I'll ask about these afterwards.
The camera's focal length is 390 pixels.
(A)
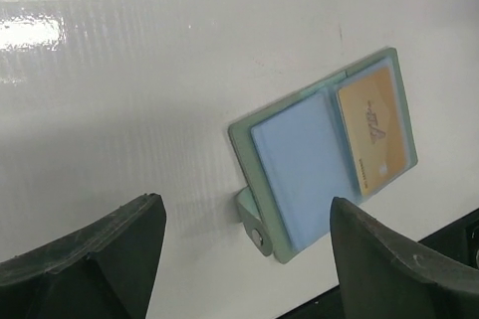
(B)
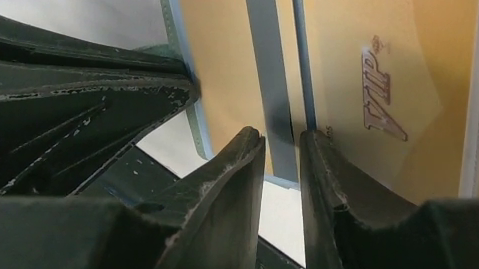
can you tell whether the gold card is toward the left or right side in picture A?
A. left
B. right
B
